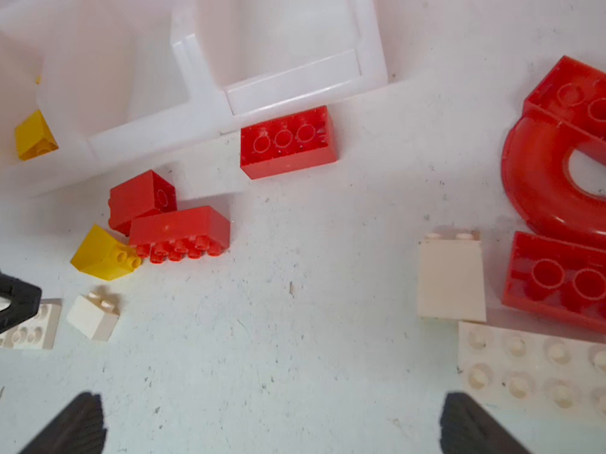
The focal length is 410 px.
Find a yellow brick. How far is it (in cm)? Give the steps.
Location: (106, 259)
Edge pixels: (81, 243), (127, 274)
Span in the image = √((127 − 81)² + (274 − 243)²) = 55 px
True span ≈ 3.9 cm
Depth = focal length × true span / span in the image = 410 × 3.9 / 55 = 29.1 cm
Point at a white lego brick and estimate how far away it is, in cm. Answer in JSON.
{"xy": [537, 375], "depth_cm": 17.8}
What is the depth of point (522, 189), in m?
0.219
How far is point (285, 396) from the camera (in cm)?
23.4
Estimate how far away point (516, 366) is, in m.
0.183
